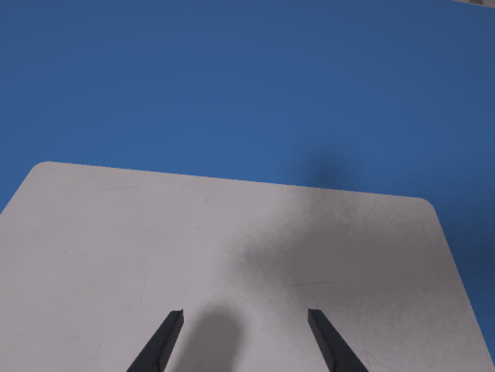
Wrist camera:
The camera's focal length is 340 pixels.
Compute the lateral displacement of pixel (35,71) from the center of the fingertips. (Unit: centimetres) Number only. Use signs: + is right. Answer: -24.5
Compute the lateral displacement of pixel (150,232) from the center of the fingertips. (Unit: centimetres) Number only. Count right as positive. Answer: -7.2
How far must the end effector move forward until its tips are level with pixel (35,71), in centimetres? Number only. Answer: 29.4
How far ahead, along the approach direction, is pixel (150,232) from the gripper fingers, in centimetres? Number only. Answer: 12.9
